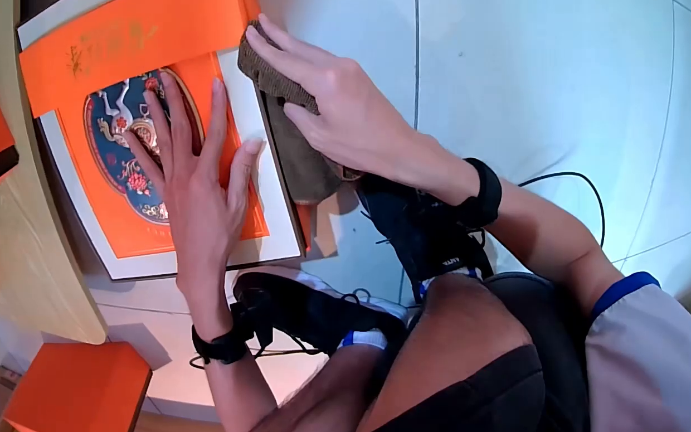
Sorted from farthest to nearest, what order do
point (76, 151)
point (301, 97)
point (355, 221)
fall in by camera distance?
1. point (355, 221)
2. point (76, 151)
3. point (301, 97)

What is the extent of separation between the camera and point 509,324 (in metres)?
0.199

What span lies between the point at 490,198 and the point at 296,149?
0.585 feet

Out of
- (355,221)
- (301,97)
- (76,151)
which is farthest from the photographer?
(355,221)

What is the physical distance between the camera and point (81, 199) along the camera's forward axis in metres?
0.314

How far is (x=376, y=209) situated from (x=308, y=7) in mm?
256

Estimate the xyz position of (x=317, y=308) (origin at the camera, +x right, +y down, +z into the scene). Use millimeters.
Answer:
(-38, 133, 477)

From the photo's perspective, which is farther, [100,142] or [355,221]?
[355,221]

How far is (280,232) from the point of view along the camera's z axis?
1.167ft

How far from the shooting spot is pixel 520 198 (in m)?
0.290

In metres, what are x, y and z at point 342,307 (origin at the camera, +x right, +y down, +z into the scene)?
(-0.002, 0.129, 0.471)

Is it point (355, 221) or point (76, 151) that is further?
point (355, 221)

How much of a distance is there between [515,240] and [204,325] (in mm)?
312

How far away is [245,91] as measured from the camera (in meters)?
0.281

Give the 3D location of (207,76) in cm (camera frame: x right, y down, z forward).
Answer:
(-12.4, -12.4, 27.1)

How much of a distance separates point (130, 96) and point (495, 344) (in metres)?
0.362

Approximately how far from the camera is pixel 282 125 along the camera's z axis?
0.299 m

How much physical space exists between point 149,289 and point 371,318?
0.378 m

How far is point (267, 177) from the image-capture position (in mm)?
325

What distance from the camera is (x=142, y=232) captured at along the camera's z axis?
34.4 centimetres

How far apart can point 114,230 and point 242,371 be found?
22.0cm

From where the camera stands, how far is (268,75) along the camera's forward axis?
0.242 m
